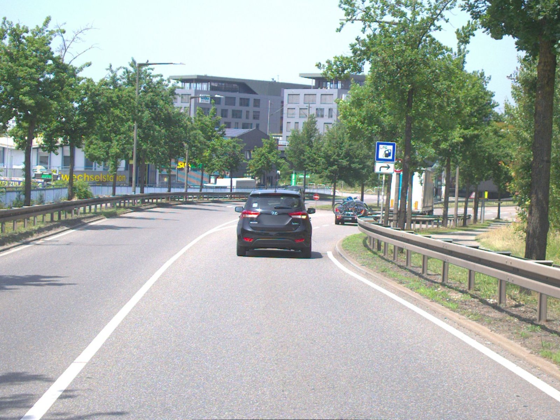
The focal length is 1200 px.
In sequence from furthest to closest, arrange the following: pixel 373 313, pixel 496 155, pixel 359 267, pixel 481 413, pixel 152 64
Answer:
pixel 496 155 > pixel 152 64 > pixel 359 267 > pixel 373 313 > pixel 481 413

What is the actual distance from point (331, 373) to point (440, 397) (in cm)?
133

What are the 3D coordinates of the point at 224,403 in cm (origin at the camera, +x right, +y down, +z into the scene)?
(-40, 137, 856)

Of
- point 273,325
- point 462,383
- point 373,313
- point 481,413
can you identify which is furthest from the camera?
point 373,313

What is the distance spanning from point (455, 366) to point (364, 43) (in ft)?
62.6

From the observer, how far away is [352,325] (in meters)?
13.8

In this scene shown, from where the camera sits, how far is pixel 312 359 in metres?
11.0

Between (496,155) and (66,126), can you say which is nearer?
(66,126)

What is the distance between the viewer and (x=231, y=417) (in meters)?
8.09

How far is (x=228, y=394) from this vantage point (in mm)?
8953

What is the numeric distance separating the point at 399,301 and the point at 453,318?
2.20 m

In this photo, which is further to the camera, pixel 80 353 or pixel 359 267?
pixel 359 267

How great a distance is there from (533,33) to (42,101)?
80.0ft

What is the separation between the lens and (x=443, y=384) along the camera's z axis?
960 centimetres

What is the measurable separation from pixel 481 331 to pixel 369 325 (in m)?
1.33

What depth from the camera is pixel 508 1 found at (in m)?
15.4

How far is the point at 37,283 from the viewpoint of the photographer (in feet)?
61.0

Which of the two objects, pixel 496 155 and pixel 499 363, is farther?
pixel 496 155

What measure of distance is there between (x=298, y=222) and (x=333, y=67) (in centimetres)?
366

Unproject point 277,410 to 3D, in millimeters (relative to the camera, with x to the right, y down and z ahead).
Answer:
(-18, 1389, 8369)

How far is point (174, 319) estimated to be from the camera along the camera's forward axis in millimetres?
14070

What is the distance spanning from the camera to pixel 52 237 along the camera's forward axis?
32627mm

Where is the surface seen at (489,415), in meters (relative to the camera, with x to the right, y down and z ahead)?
(1.44, 1.41, 8.26)
